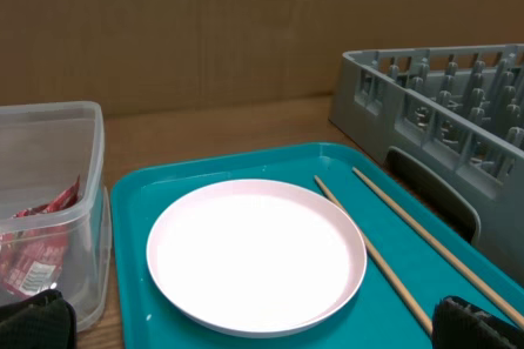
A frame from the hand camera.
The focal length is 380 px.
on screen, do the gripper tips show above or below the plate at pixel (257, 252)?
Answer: below
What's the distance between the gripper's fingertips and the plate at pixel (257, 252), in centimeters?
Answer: 25.1 centimeters
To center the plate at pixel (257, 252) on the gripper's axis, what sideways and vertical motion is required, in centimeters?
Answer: right: 0.5 centimeters, down: 14.0 centimeters
